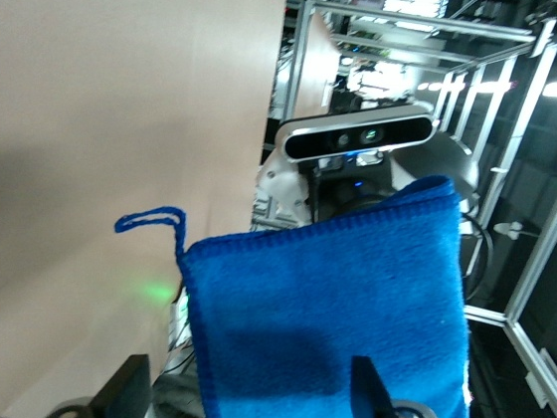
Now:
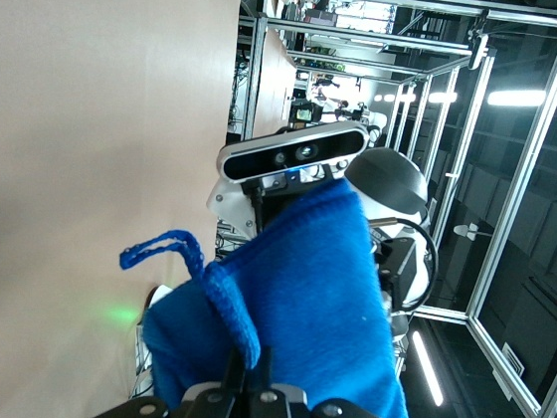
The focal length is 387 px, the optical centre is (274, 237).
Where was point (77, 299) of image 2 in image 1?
[117, 273]
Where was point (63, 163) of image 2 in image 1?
[111, 140]
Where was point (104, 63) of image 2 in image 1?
[154, 41]
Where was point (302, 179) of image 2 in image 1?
[358, 162]
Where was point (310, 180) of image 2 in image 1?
[366, 164]
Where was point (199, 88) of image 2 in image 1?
[243, 70]
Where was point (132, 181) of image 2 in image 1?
[174, 161]
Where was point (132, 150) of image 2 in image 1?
[176, 130]
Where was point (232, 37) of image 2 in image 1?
[278, 20]
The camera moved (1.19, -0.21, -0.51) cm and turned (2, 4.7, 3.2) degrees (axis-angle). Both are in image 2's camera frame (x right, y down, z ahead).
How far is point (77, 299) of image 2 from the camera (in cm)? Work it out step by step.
Match in image 1: (117, 273)
Lens distortion: small
Corrected for the turn = (117, 273) rotated by (-2, -4.7, -3.2) degrees = (81, 298)
Parallax in x = 81 − 77 = 4 px, too small to triangulate
Depth ≈ 67.3 cm
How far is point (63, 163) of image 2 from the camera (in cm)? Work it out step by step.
Match in image 1: (111, 140)
Lens distortion: small
Corrected for the turn = (111, 140) rotated by (-2, -4.7, -3.2) degrees = (69, 161)
Parallax in x = 69 − 63 = 6 px, too small to triangulate
Depth ≈ 57.1 cm
